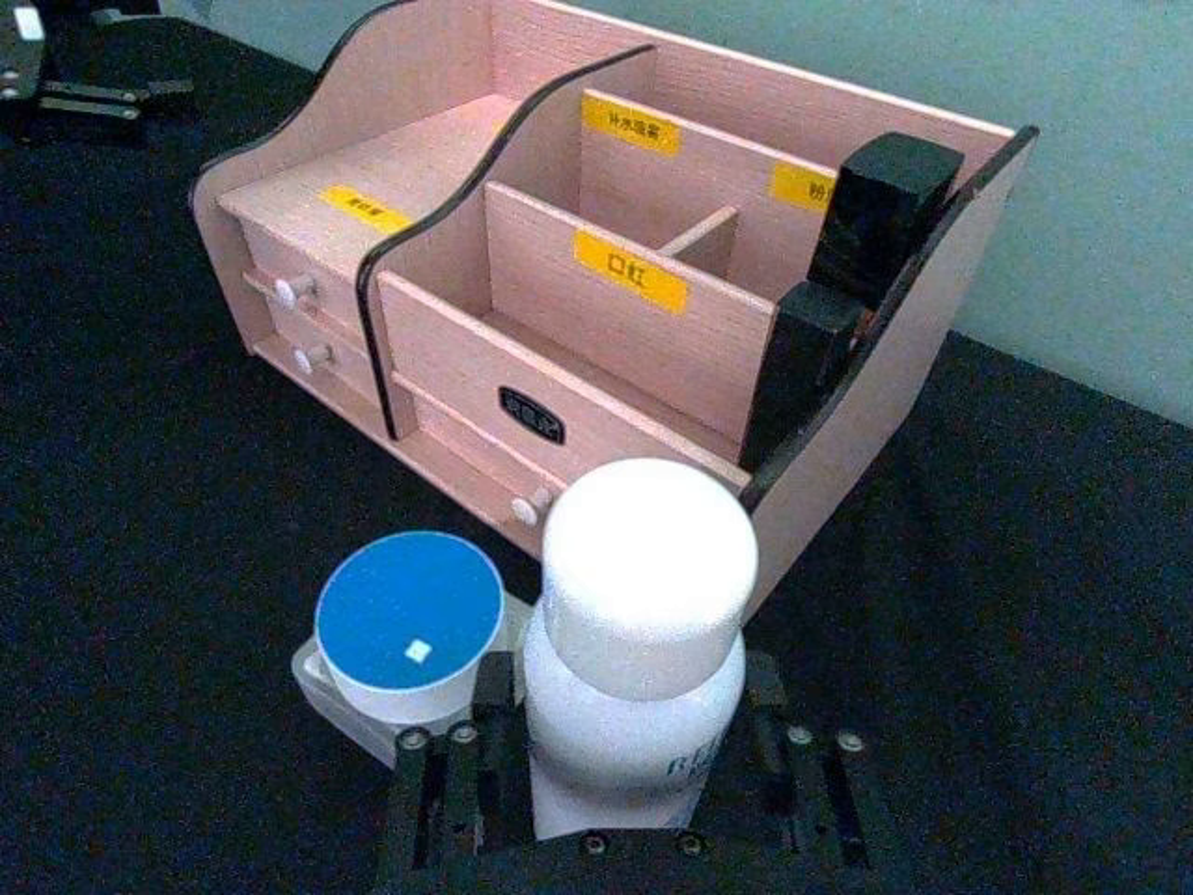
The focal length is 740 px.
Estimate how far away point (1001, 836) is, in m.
0.222
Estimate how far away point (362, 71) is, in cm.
34.3
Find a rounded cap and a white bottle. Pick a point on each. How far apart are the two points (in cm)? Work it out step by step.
Rounded cap: pixel (647, 545), depth ≈ 11.5 cm
White bottle: pixel (636, 653), depth ≈ 11.3 cm
Offset in the image plane ≈ 1.6 cm
Depth offset = 11.5 − 11.3 = 0.2 cm
Straight-line distance = √(offset in the image plane² + depth offset²) = √(1.6² + 0.2²) = 1.6 cm
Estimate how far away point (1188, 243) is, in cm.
33.3
